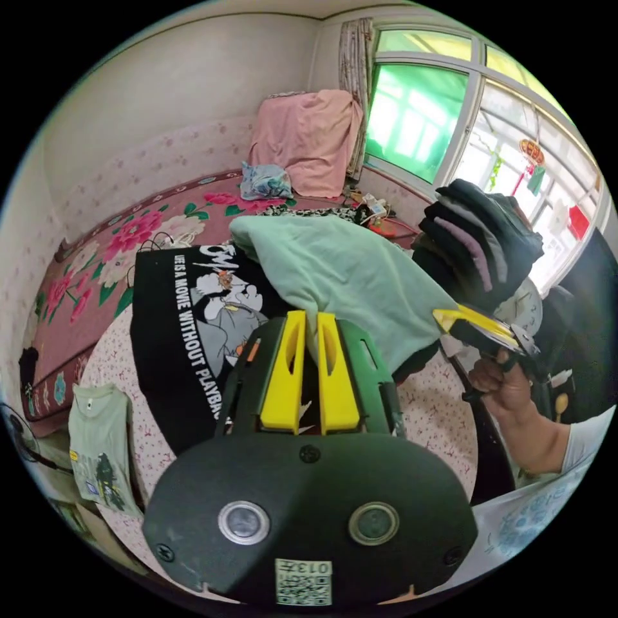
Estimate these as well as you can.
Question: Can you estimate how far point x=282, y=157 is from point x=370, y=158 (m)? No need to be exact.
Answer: 0.69 m

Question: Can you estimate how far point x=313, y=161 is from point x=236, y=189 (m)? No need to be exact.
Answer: 0.60 m

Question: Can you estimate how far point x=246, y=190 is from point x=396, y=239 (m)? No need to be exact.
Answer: 0.99 m

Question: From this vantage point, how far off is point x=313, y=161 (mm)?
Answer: 1024 mm

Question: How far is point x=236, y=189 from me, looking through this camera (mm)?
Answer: 1089 mm

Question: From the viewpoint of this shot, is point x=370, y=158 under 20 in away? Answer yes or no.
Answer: No

